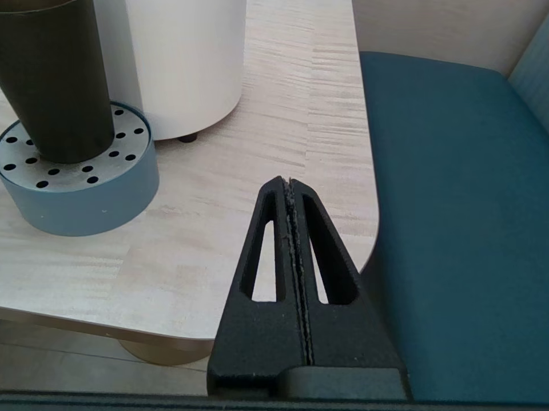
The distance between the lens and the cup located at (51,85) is 0.220 meters.
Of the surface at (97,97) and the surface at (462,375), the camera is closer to the surface at (97,97).
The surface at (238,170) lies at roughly 0.342 meters from the camera.
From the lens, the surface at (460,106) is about 0.992 meters away.
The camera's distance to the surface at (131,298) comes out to 0.242 meters.
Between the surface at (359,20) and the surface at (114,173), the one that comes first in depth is the surface at (114,173).
